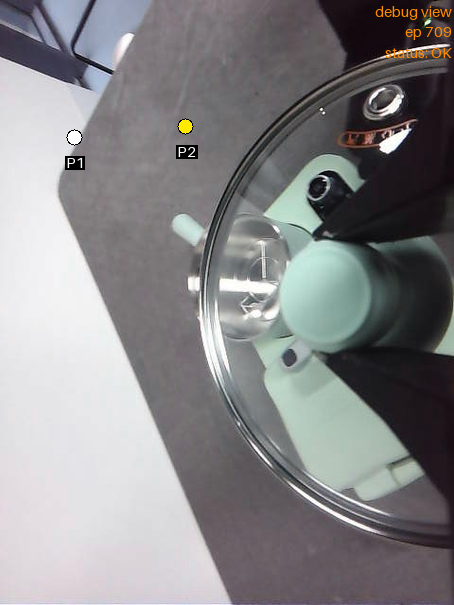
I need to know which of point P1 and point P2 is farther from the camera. Point P1
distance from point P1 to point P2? 68.8 cm
